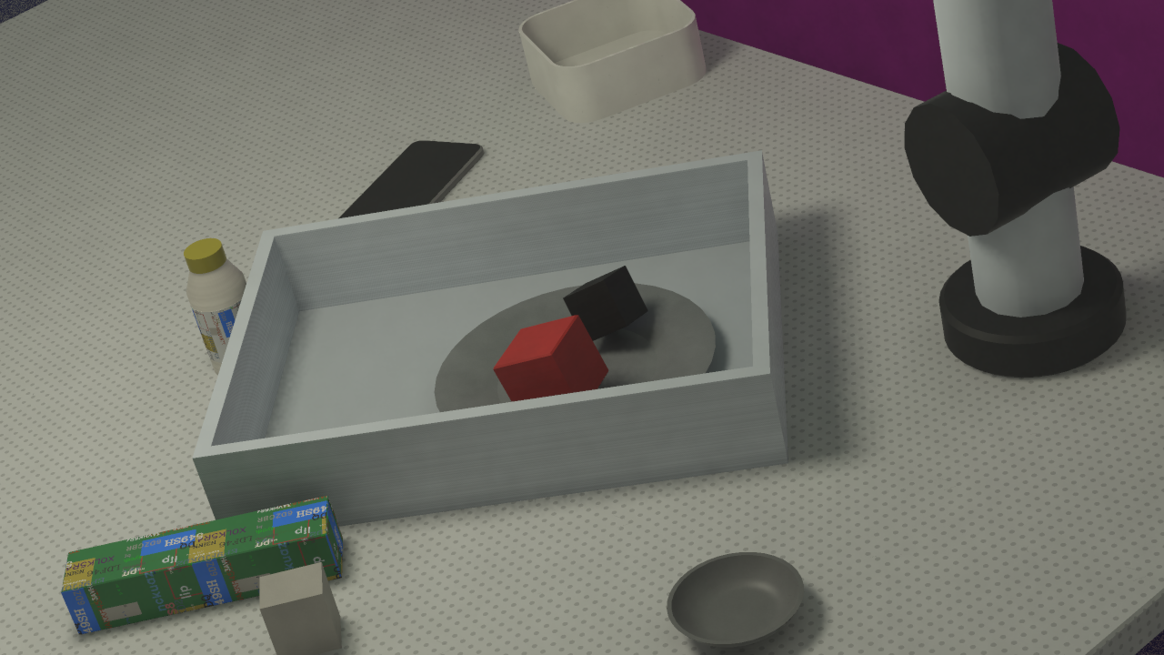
Q1. I need to know which is nearer the camera, the cube located at [607, 303] or point [627, 64]. Use a full sentence.
A1. Between the cube located at [607, 303] and point [627, 64], the one that comes first in depth is the cube located at [607, 303].

Q2. Which lies at the greater depth: the bottle located at [214, 295] or the block located at [300, 611]? Use a full sentence.
A2. Depth comparison of the bottle located at [214, 295] and the block located at [300, 611]: the farther is the bottle.

Q3. depth of point [944, 345]
In m, please. Use a full sentence.
A3. From the viewpoint of this photo, point [944, 345] is 1.64 m away.

Q4. If you measured straight from the bottle located at [214, 295] to the block located at [300, 611] with a ruler, what would you get in m? Use a full sentence.
A4. The Euclidean distance from the bottle located at [214, 295] to the block located at [300, 611] measures 0.36 m.

Q5. Which is the more distant of point [1089, 192] and point [551, 95]? Use a full sentence.
A5. Of point [1089, 192] and point [551, 95], the more distant from the viewpoint is point [551, 95].

